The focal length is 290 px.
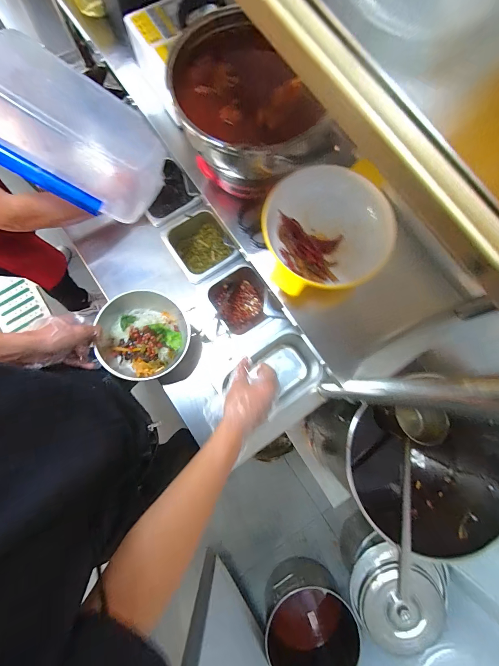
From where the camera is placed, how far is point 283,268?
0.451 meters

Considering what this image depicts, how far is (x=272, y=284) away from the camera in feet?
1.910

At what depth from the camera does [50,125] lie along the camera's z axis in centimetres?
52.2

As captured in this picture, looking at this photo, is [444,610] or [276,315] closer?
[276,315]

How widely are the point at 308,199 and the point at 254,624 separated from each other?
1.525m

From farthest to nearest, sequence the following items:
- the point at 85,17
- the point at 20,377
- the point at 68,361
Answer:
the point at 85,17 → the point at 68,361 → the point at 20,377

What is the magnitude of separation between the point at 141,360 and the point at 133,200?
33.4 cm

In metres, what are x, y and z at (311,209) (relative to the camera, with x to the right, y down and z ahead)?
(0.109, -0.216, 0.509)

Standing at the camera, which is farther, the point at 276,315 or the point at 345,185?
the point at 276,315

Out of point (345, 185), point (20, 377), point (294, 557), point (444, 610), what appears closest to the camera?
point (20, 377)

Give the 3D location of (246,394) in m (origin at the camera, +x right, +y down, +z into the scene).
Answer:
(-0.004, 0.101, 0.484)

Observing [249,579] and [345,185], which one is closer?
[345,185]

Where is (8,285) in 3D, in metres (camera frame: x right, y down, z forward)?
(-1.263, -0.250, 1.525)

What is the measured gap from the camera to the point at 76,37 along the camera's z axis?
2.672 ft

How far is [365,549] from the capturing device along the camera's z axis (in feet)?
3.647

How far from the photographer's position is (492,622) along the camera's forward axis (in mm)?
945

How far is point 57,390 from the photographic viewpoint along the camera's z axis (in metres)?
0.381

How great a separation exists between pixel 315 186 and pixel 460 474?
776 millimetres

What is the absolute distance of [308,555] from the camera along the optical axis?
1.260 metres

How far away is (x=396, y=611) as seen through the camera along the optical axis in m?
1.047

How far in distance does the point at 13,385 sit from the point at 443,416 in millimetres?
814

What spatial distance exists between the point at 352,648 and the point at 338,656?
0.058m

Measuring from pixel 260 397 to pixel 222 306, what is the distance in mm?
368
